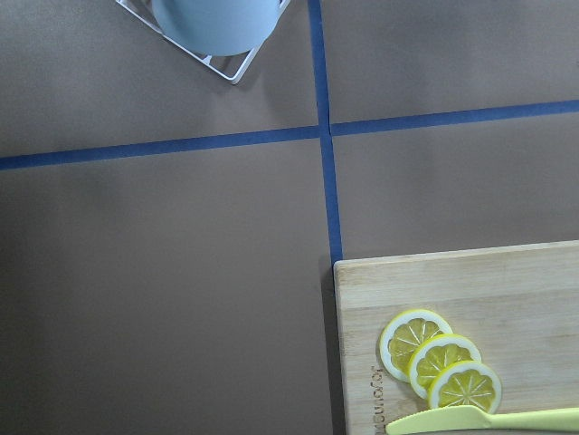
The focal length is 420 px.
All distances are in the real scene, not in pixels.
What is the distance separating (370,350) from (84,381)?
0.226 m

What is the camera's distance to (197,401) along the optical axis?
0.332 m

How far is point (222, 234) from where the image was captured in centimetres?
32.9

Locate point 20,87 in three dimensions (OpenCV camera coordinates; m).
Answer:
(-0.210, -0.103, 0.327)

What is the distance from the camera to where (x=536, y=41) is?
1.052 feet

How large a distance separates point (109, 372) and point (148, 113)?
20.5cm

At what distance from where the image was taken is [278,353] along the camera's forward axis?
13.03 inches

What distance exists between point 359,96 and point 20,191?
0.275 m

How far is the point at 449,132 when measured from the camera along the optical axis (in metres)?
0.325

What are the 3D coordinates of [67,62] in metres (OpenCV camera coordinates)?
(-0.173, -0.122, 0.326)

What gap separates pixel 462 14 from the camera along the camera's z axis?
0.320 metres

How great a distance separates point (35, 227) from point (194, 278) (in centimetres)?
13.1

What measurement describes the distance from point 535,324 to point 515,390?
51 millimetres

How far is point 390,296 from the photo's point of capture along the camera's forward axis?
314mm

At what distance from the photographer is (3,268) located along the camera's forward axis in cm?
33.1

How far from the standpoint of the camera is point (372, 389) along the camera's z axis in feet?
1.042

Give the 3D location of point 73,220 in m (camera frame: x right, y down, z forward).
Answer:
(-0.169, 0.001, 0.330)

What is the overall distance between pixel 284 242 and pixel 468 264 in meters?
0.138
